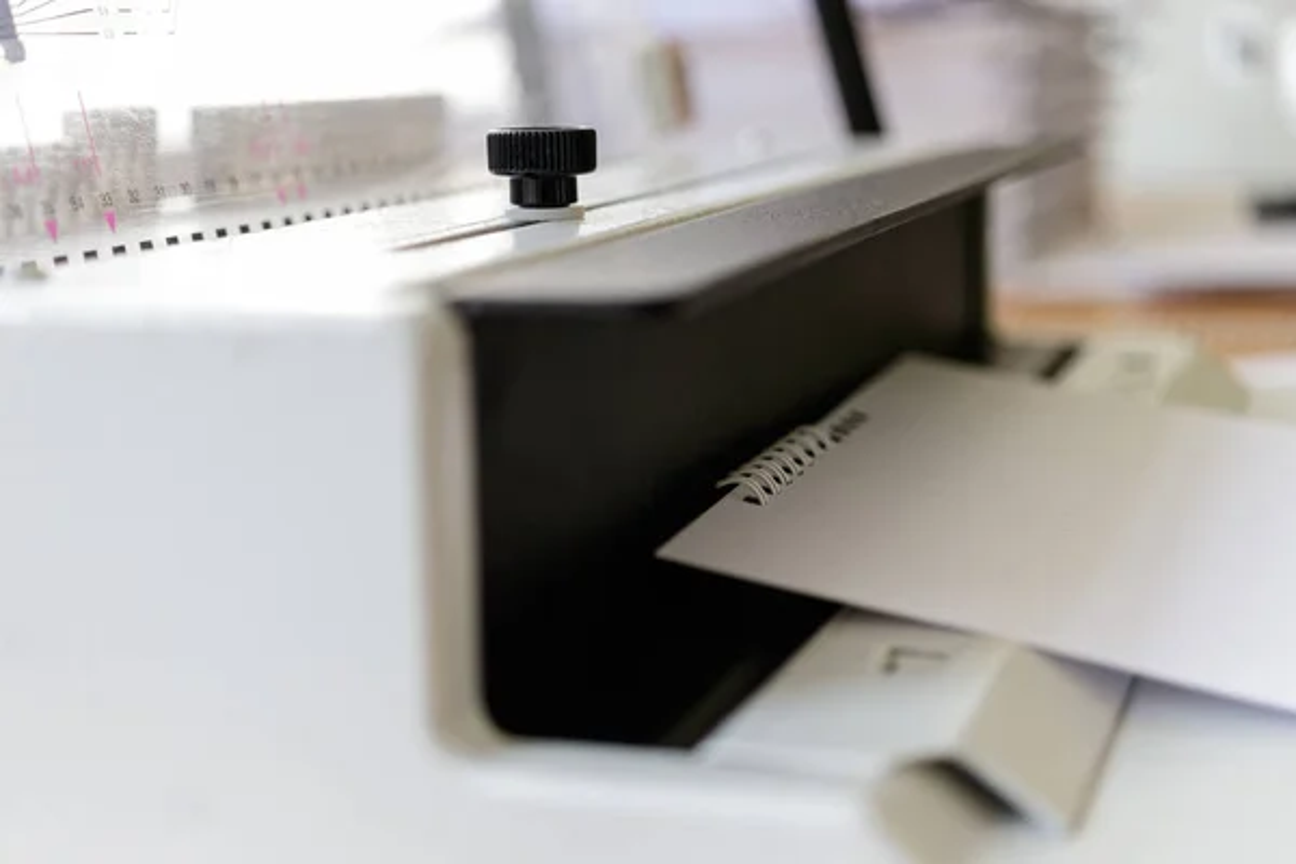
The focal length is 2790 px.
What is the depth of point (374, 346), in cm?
49.0
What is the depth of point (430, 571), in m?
0.493
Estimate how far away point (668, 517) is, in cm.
60.7
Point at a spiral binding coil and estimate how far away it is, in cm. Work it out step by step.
Pixel: (778, 465)
Edges: (718, 487), (826, 435)
Span in the image = √((826 - 718)² + (487 - 435)²) = 120 px
True span ≈ 2.7 cm
Distance = focal length × true span / span in the image = 2790 × 2.7 / 120 = 62.8 cm
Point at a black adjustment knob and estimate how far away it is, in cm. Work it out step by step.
Pixel: (543, 163)
Edges: (487, 163), (597, 160)
Span in the image = √((597 - 487)² + (163 - 160)²) = 110 px
True span ≈ 2.4 cm
Distance = focal length × true span / span in the image = 2790 × 2.4 / 110 = 60.9 cm
